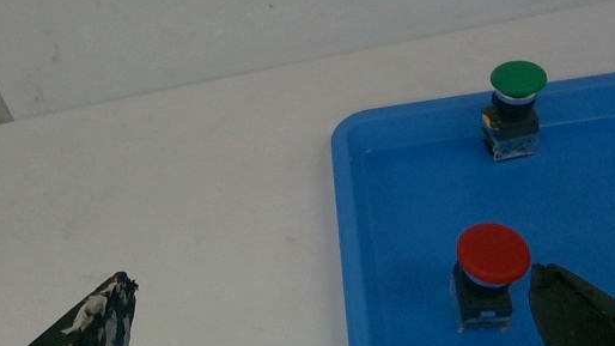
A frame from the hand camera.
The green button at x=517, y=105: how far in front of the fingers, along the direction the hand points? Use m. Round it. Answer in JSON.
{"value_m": 0.25}

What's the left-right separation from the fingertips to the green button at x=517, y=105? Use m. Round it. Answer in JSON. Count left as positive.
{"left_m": -0.16}

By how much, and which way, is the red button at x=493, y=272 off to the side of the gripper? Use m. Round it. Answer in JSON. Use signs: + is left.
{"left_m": -0.10}

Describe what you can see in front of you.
A blue tray with a raised rim sits on a pale, plain surface. On it are two small dark items, one with a round red cap and one with a round green cap. Dark shapes that look like gripper fingers poke in at the bottom left and bottom right.

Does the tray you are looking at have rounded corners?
Yes, the corner of it that I can see is rounded.

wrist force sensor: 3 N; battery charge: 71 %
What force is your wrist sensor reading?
My wrist force sensor reads 3 N.

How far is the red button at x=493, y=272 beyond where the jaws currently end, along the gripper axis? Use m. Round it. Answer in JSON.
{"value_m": 0.12}

